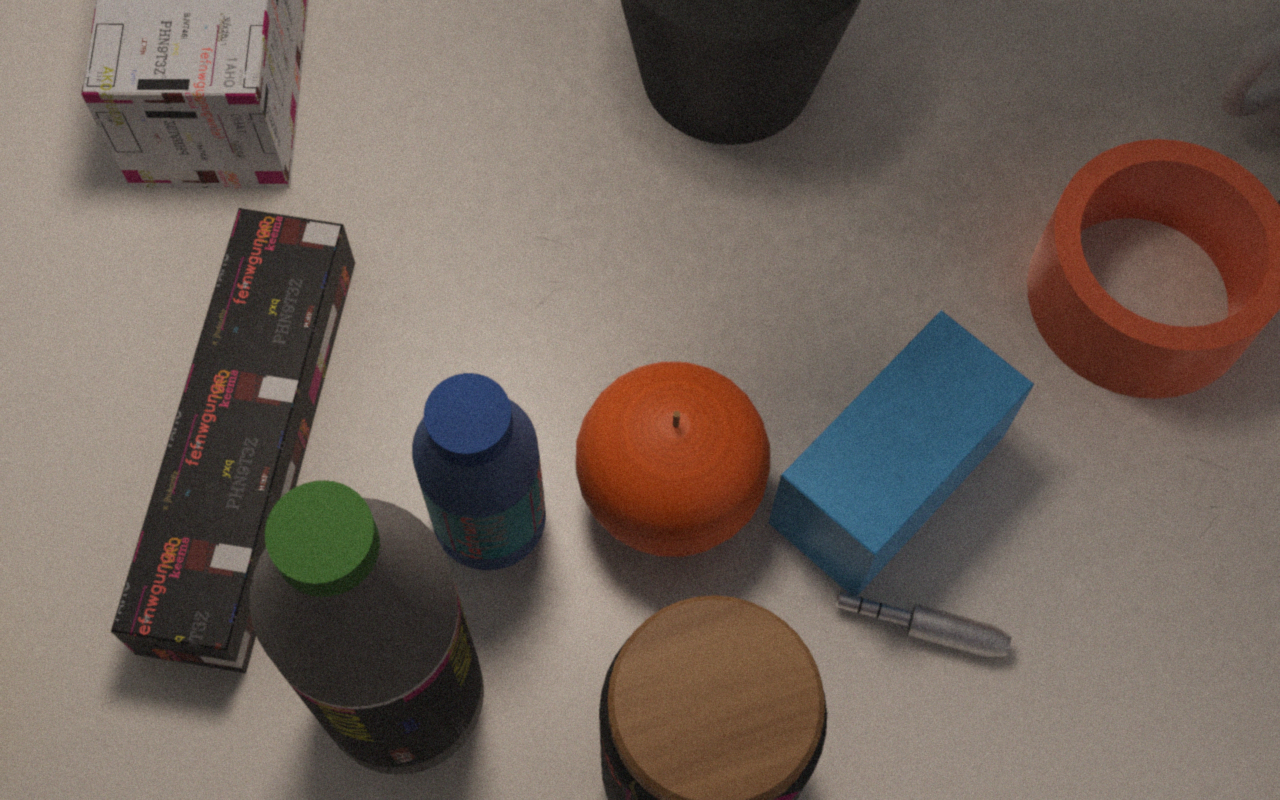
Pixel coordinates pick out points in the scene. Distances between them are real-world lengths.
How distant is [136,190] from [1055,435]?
40.9cm

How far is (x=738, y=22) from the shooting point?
634mm

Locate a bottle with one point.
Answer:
(480, 473)

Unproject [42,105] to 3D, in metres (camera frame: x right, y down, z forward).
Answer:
(-0.268, -0.132, 0.734)

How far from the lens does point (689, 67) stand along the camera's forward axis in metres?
0.664

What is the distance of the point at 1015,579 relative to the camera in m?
0.653

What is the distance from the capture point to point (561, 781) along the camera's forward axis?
24.37 inches

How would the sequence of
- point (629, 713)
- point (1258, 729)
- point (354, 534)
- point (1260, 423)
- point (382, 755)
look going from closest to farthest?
1. point (354, 534)
2. point (629, 713)
3. point (382, 755)
4. point (1258, 729)
5. point (1260, 423)

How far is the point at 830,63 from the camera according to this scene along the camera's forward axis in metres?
0.749

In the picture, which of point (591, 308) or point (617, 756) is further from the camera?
point (591, 308)

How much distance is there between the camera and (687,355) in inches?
27.15

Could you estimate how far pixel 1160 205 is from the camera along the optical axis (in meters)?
0.706

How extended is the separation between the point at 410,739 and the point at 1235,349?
1.169 feet

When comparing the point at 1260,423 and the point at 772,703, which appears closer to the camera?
the point at 772,703

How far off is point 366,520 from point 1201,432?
0.383m

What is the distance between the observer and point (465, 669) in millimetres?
564

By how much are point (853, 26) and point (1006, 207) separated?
0.114 metres

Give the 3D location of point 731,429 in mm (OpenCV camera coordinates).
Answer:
(34, 11, 606)
